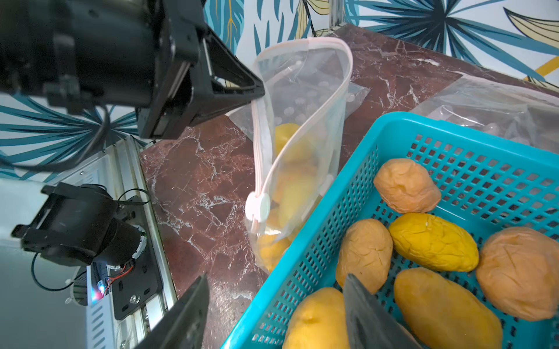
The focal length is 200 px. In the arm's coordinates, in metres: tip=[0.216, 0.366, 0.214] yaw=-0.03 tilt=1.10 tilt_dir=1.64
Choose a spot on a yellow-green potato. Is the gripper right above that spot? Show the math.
Yellow-green potato: pixel (431, 241)
Where the gripper would land: (299, 306)
Error right in the picture ~ 0.152 m
Error up in the picture ~ 0.058 m
Picture right, in the arm's axes = (cos(yaw), sin(yaw)) = (cos(-0.03), sin(-0.03)) = (1.000, -0.030)
Picture up, in the arm's axes = (-sin(yaw), cos(yaw)) = (0.030, 1.000)
Move = error right * picture right + error up * picture up = 0.152 * (1.000, -0.030) + 0.058 * (0.030, 1.000) = (0.154, 0.053) m
Target = tip + move = (0.216, 0.366) + (0.154, 0.053) = (0.370, 0.419) m
Length of the move = sqrt(0.154**2 + 0.053**2) = 0.163 m
Lined up (within 0.02 m)? 0.163 >= 0.02, so no
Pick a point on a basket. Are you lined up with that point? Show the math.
Basket: pixel (495, 177)
Where the gripper would land: (299, 306)
Error right in the picture ~ 0.235 m
Error up in the picture ~ 0.116 m
Picture right, in the arm's axes = (cos(yaw), sin(yaw)) = (cos(-0.03), sin(-0.03)) = (1.000, -0.030)
Picture up, in the arm's axes = (-sin(yaw), cos(yaw)) = (0.030, 1.000)
Move = error right * picture right + error up * picture up = 0.235 * (1.000, -0.030) + 0.116 * (0.030, 1.000) = (0.238, 0.109) m
Target = tip + move = (0.216, 0.366) + (0.238, 0.109) = (0.454, 0.475) m
Length of the move = sqrt(0.238**2 + 0.109**2) = 0.262 m
Lined up (within 0.02 m)? 0.262 >= 0.02, so no
